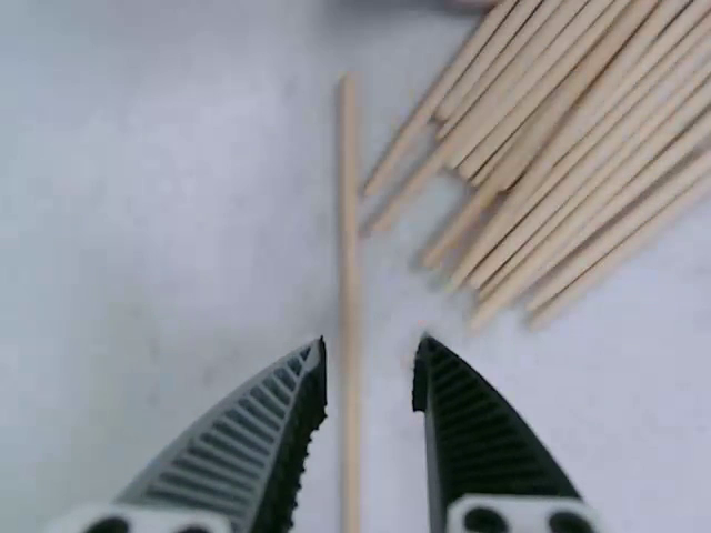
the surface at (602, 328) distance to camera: 7 inches
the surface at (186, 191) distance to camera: 8 inches
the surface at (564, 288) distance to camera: 7 inches
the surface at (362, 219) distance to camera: 7 inches
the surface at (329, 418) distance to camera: 8 inches
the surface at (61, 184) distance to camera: 8 inches
